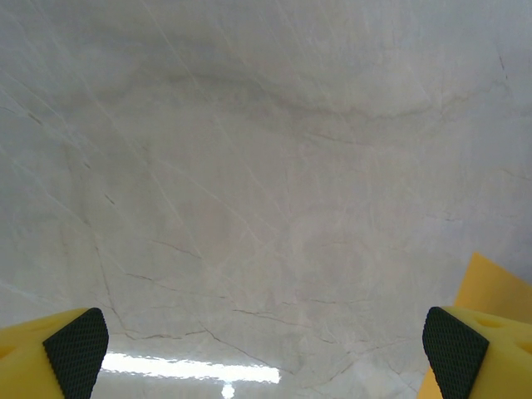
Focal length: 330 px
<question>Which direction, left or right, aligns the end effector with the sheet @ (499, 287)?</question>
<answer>Easy: right.</answer>
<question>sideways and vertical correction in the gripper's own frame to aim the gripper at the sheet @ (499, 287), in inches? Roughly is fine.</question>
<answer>Move the gripper 7 in right and 4 in down.</answer>
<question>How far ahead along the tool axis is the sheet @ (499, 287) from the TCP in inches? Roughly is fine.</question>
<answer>5 in along the approach axis.</answer>
